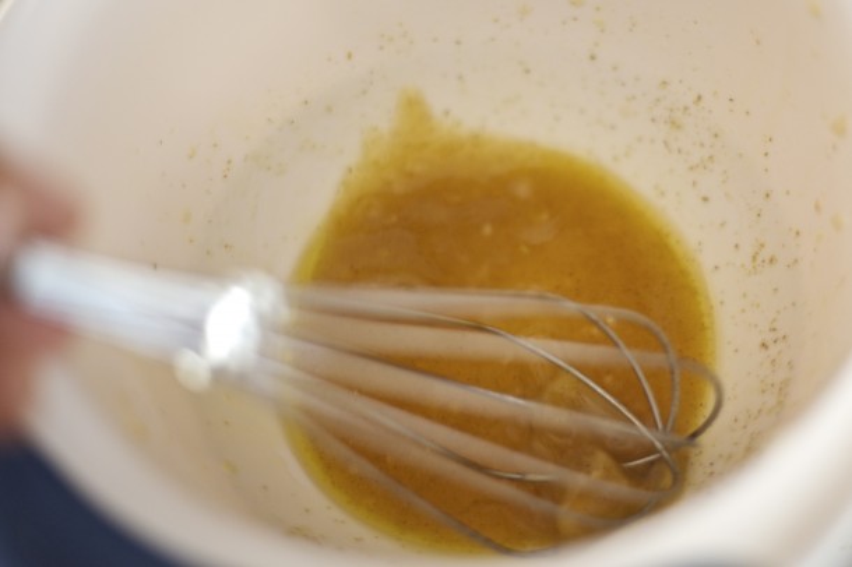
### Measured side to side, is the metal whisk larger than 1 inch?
Yes.

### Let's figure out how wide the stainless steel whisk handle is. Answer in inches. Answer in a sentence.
In reality, the stainless steel whisk handle is 0.7 inches wide.

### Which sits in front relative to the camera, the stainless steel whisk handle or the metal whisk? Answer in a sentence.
The stainless steel whisk handle and the metal whisk differ in depth, and the closer of them is the stainless steel whisk handle.

